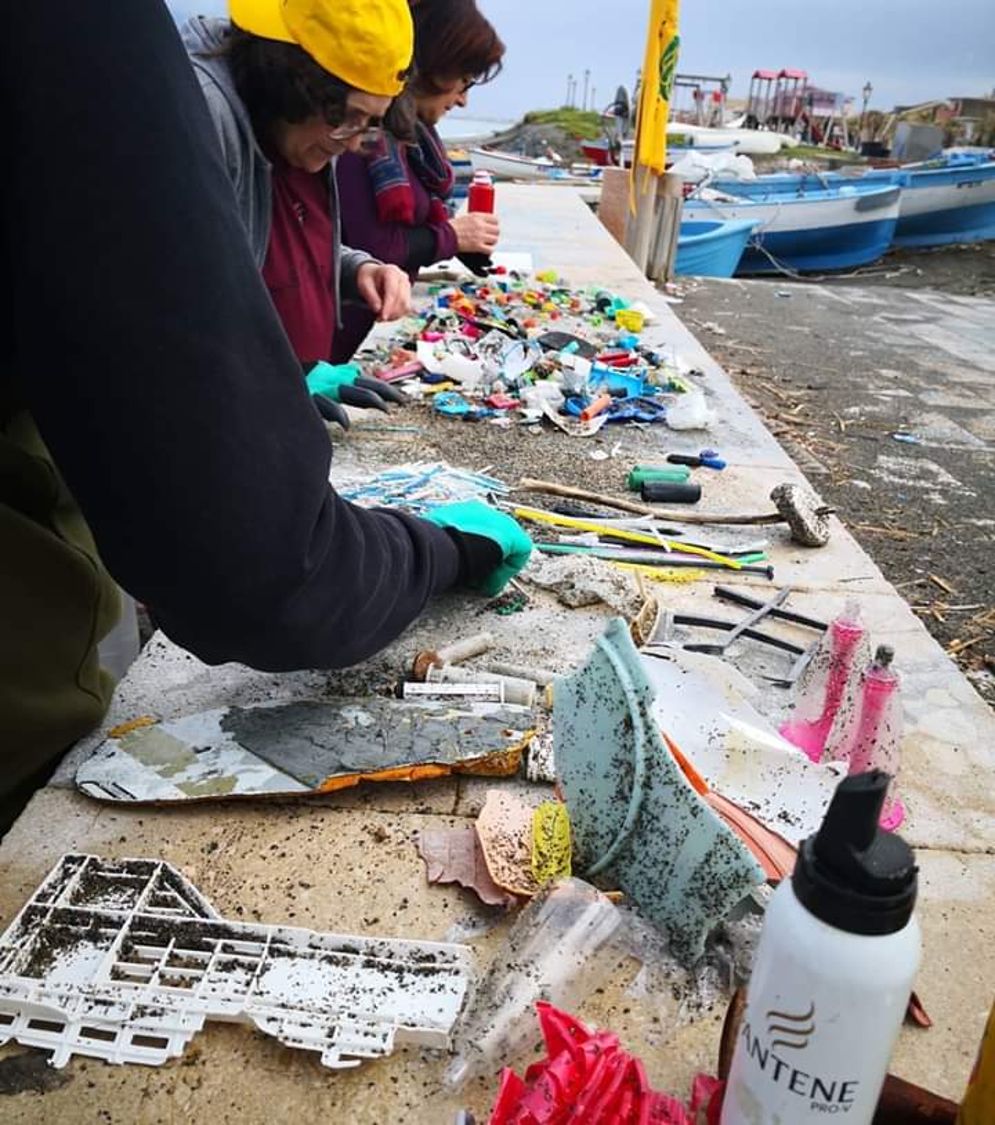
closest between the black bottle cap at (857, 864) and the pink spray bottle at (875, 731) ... black bottle cap
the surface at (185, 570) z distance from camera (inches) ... 29.1
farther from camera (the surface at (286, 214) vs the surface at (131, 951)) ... surface at (286, 214)
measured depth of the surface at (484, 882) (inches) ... 33.1
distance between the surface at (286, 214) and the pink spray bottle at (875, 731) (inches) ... 25.5
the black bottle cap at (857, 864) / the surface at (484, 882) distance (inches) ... 10.7
